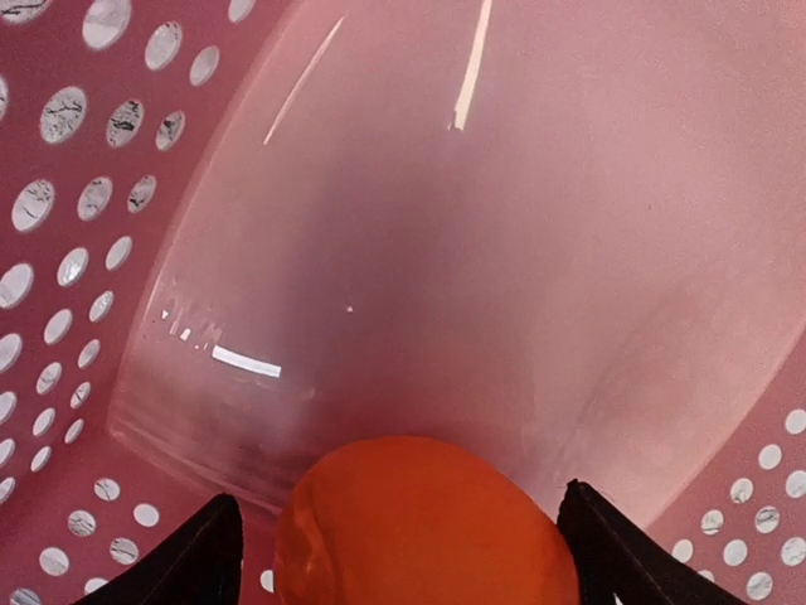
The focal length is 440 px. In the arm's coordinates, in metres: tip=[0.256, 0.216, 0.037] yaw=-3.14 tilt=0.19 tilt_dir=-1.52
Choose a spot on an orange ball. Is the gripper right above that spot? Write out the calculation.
Orange ball: pixel (396, 519)
Going straight down, the gripper lands at: (397, 453)
Gap right in the picture ≈ 0.000 m
Gap up in the picture ≈ 0.015 m, ignoring height (the point only appears below the landing spot because of the viewpoint)
Picture right, in the arm's axes = (cos(yaw), sin(yaw)) = (cos(-3.14), sin(-3.14)) = (-1.000, -0.002)
Picture up, in the arm's axes = (-sin(yaw), cos(yaw)) = (0.002, -1.000)
Move = gap right × picture right + gap up × picture up = 0.000 × (-1.000, -0.002) + 0.015 × (0.002, -1.000) = (0.000, -0.015) m
New position = tip + move = (0.256, 0.216) + (0.000, -0.015) = (0.256, 0.201) m
Length of the move = √(0.000² + (-0.015)²) = 0.015 m
Lined up (within 0.02 m)? 0.015 < 0.02, so yes
